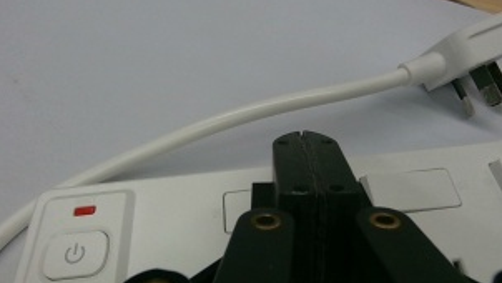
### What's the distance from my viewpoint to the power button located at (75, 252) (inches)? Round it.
The estimated depth of the power button located at (75, 252) from the camera is 4 in.

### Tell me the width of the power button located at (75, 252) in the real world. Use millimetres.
From the image, the width of the power button located at (75, 252) is estimated at 18 mm.

